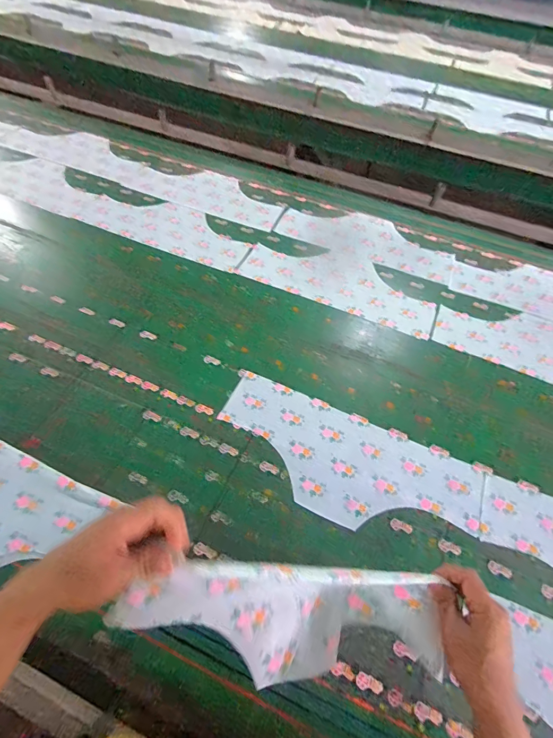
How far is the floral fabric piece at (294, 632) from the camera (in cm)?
36.1
